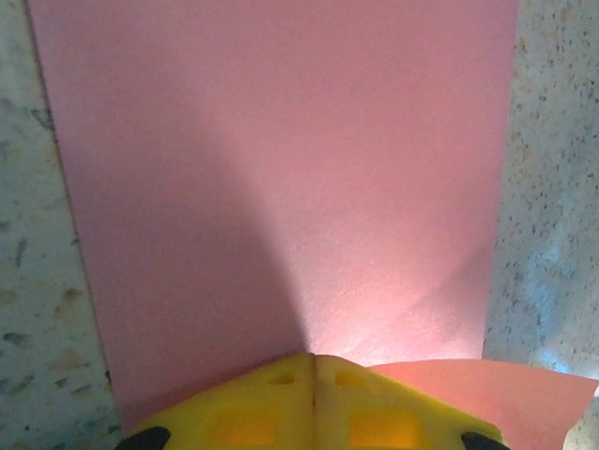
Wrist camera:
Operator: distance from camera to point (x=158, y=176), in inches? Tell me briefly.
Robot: 2.6 inches from the camera.
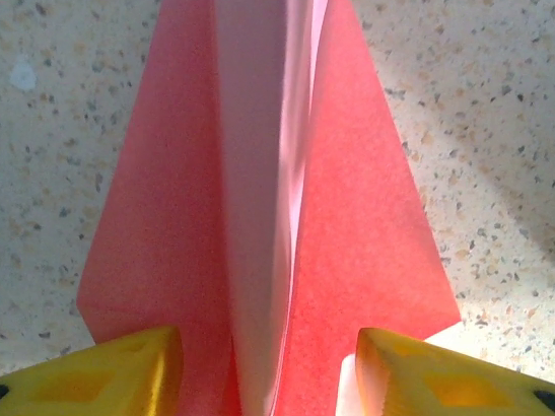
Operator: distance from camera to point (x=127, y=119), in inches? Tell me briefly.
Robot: 4.5 inches from the camera.
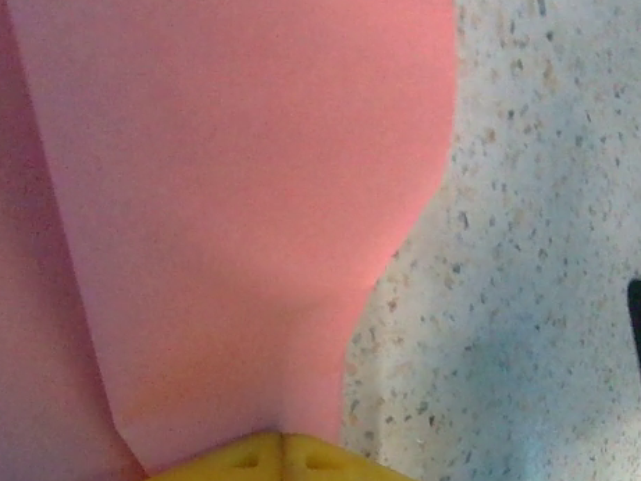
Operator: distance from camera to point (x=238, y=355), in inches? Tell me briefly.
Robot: 3.3 inches from the camera.
